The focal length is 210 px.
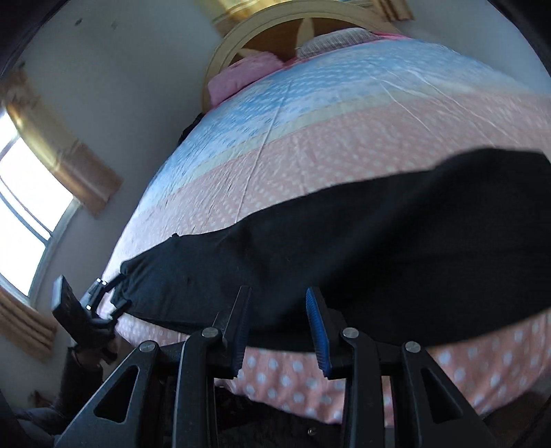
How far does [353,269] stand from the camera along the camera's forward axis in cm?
14.6

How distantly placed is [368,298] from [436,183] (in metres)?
0.12

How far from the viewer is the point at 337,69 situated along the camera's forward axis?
1.772 feet

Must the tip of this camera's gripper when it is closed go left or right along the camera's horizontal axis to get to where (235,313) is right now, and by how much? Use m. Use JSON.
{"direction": "left", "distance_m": 0.020}

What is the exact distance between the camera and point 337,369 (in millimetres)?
58

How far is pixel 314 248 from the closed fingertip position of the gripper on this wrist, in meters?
0.06

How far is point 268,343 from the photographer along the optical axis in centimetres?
16.9

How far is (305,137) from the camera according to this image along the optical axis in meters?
0.33

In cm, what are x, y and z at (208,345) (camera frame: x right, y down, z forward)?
(-2.5, 3.9, 6.6)

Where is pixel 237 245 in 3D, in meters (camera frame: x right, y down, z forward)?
(-0.045, 0.010, 0.231)

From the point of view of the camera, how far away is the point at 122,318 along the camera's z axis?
322mm

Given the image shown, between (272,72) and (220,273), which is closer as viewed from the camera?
(220,273)

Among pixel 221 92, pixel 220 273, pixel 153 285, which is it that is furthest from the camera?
pixel 221 92

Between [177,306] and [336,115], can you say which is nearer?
[177,306]

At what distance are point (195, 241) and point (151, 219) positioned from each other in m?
0.31

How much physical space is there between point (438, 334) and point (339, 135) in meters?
0.29

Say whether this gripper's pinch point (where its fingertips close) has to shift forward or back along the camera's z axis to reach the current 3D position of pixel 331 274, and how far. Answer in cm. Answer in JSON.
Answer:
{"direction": "forward", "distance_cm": 2.2}

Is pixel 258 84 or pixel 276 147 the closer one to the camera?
pixel 276 147

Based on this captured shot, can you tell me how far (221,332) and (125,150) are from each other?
2045 millimetres

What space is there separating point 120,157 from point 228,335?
199.2 centimetres

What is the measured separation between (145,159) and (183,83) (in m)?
0.84

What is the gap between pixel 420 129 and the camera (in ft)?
0.68

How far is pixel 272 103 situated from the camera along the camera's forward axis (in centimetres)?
56.4

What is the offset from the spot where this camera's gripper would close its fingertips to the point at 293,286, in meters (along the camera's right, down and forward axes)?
(0.012, 0.004, 0.039)

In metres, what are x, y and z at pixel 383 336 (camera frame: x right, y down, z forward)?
(0.070, 0.066, 0.116)

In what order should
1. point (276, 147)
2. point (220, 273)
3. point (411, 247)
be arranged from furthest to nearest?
point (276, 147) > point (220, 273) > point (411, 247)

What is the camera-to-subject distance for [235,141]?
49.4 centimetres
